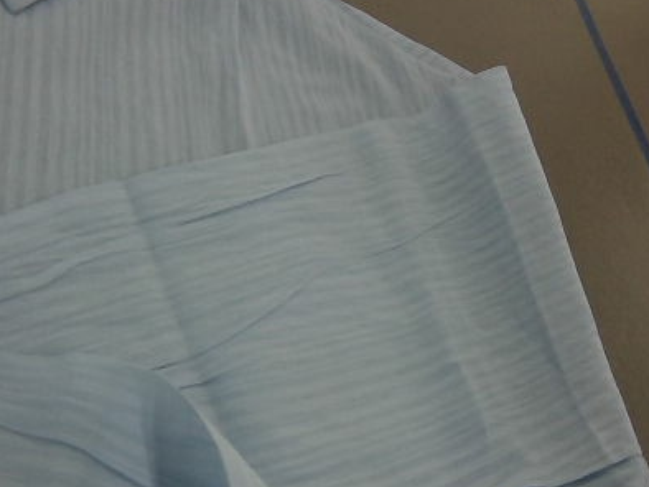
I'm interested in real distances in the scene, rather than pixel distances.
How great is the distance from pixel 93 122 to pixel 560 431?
0.184 meters

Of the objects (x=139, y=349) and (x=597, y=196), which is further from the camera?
(x=597, y=196)

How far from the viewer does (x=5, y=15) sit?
0.805 feet

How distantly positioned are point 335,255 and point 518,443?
85 mm

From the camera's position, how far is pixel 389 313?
0.851ft

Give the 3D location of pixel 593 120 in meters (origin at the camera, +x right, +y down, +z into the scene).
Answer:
(0.143, -0.065, 0.419)

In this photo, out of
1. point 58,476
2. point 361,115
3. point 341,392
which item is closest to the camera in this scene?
point 58,476

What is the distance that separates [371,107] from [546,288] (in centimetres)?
10.1

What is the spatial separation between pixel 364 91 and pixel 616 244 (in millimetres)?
141

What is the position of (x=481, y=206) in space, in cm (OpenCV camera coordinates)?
(6.3, -1.5, 31.0)

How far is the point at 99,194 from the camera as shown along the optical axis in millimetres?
225

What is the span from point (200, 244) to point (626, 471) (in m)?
0.161

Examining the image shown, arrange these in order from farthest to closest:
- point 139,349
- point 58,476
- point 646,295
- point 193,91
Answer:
1. point 646,295
2. point 193,91
3. point 139,349
4. point 58,476

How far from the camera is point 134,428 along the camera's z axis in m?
0.189

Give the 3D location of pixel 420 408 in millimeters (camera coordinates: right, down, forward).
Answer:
(30, 52, 242)

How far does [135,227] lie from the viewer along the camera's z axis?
226mm

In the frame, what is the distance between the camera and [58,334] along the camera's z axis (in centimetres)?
19.4

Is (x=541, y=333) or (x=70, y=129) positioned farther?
(x=541, y=333)

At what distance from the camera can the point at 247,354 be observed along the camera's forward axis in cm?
22.1

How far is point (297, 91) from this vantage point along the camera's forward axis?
0.302 m

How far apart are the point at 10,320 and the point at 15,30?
0.105 meters

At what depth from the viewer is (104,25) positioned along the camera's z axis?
0.870 ft

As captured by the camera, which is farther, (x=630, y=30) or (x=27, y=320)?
(x=630, y=30)
